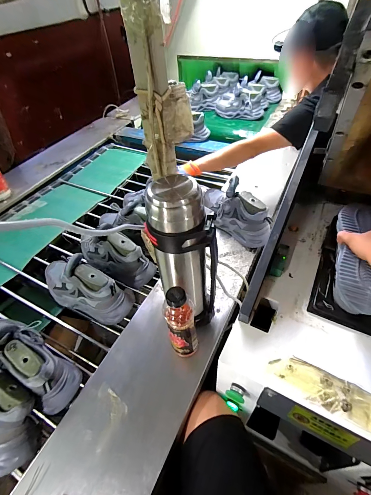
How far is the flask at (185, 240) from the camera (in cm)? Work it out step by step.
Opposite edges: (163, 177), (207, 324)
Physical span across the view ≈ 33.3 cm
Apparent span = √((207 - 163)² + (324 - 177)²) = 153 px
Focal length ≈ 260 px
Distance = focal length × physical span / apparent span = 260 × 33.3 / 153 = 56.6 cm
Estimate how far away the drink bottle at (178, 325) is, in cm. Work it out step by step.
Opposite edges: (172, 287), (189, 356)
Physical span across the view ≈ 15.9 cm
Apparent span = √((189 - 172)² + (356 - 287)²) = 71 px
Distance = focal length × physical span / apparent span = 260 × 15.9 / 71 = 58.2 cm
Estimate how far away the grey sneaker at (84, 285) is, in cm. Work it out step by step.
Opposite edges: (49, 264), (123, 319)
Physical span across the view ≈ 26.3 cm
Apparent span = √((123 - 49)² + (319 - 264)²) = 92 px
Distance = focal length × physical span / apparent span = 260 × 26.3 / 92 = 74.3 cm
